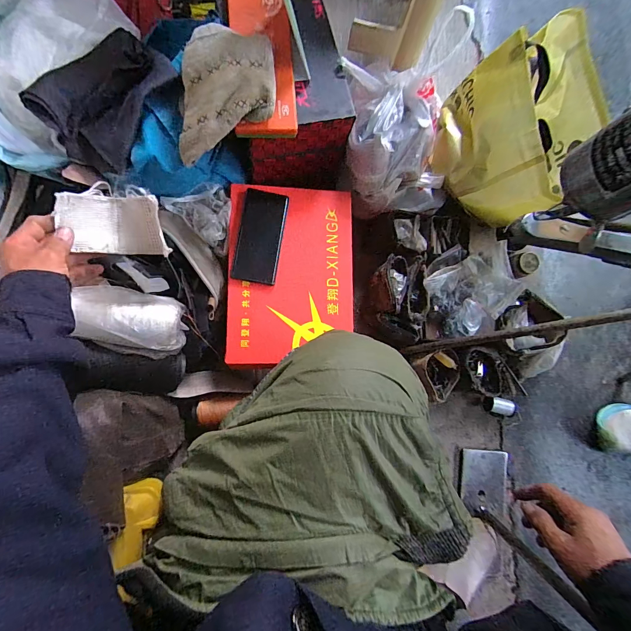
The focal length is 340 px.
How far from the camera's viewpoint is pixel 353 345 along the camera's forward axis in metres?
0.325

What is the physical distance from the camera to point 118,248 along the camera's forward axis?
0.447 metres

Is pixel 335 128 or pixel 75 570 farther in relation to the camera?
pixel 335 128

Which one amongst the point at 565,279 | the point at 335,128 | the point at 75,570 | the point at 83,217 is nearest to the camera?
the point at 75,570

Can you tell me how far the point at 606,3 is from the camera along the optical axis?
749 mm

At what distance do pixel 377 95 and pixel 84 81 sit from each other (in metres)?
0.424

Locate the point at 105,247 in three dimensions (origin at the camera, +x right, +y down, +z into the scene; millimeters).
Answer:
(-265, -86, 433)

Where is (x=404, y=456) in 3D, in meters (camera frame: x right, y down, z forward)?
(0.074, 0.117, 0.285)

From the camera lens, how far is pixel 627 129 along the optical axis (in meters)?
0.194

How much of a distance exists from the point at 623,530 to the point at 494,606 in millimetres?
291

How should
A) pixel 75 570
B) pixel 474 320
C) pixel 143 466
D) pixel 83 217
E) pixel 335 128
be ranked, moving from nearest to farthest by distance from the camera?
pixel 75 570, pixel 83 217, pixel 143 466, pixel 335 128, pixel 474 320

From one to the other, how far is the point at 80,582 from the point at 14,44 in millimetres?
612

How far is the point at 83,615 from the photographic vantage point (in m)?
0.221

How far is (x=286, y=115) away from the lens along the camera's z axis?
0.476 m

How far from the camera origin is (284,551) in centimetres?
26.2

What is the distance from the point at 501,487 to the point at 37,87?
38.72 inches

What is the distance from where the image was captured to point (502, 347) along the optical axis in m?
0.657

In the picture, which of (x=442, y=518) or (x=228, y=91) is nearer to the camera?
(x=442, y=518)

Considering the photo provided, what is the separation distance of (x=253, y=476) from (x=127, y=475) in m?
0.277

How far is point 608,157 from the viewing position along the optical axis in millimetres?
206

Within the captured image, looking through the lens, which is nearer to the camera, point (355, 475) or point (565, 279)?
point (355, 475)

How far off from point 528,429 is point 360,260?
477mm

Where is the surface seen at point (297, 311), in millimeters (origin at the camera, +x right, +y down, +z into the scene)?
(-31, -7, 592)
